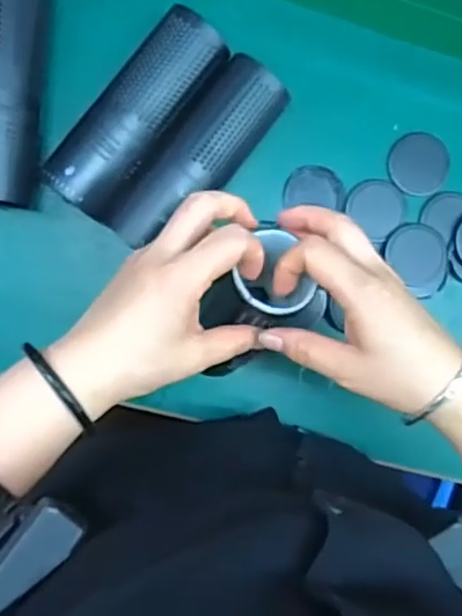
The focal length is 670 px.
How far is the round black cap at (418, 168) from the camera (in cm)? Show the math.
Edges: (418, 131), (418, 196)
Real span ≈ 5.4 cm
Apparent span = 196 − 131 = 65 px
Depth = focal length × real span / apparent span = 670 × 5.4 / 65 = 55.7 cm
